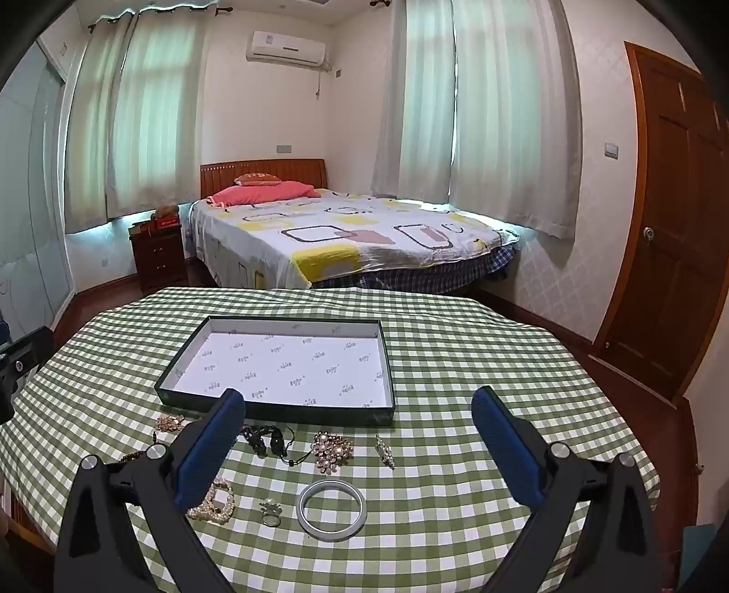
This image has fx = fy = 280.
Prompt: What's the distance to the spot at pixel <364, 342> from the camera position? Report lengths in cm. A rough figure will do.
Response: 49 cm

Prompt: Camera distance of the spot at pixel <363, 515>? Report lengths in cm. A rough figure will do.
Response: 21 cm

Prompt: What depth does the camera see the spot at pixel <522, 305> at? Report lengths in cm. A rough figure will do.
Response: 162 cm

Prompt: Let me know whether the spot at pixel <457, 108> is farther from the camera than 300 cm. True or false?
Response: false

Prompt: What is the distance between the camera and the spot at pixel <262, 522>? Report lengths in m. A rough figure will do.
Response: 0.19 m

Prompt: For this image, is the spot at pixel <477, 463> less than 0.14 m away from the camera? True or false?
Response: false

